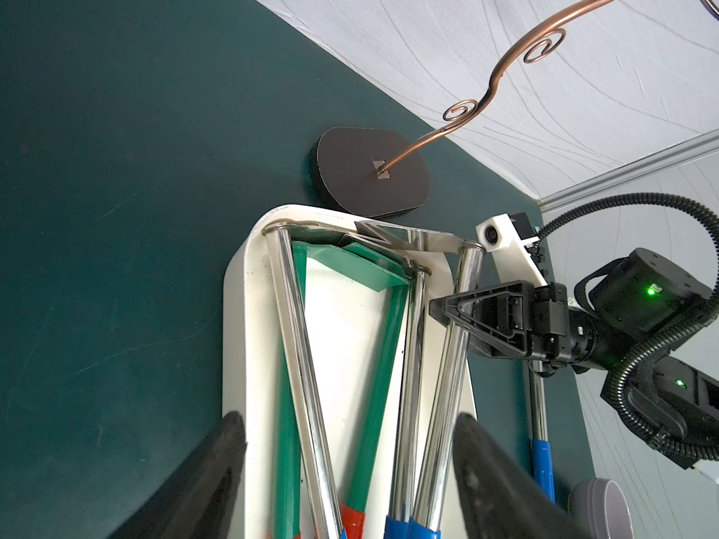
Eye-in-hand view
is the camera less than 40 centimetres away from the small hoe at (445, 382)
Write 1 for yes and 0 for no.
Answer:
1
In this image, which is closer: pixel (447, 366) or pixel (695, 503)?
Answer:
pixel (447, 366)
Of the two, pixel (51, 251) and pixel (555, 145), which one is farther back?
Answer:
pixel (555, 145)
How far is the small hoe at (445, 382) located from pixel (2, 210) in cm? No need to be exact.
Answer:
35 centimetres
Let me check the distance from pixel (121, 509) to pixel (555, 145). [cm] No need to be exact.
Answer:
84 centimetres
What's the depth to pixel (2, 210) in cm? No need to be exact.
Answer:
19 centimetres
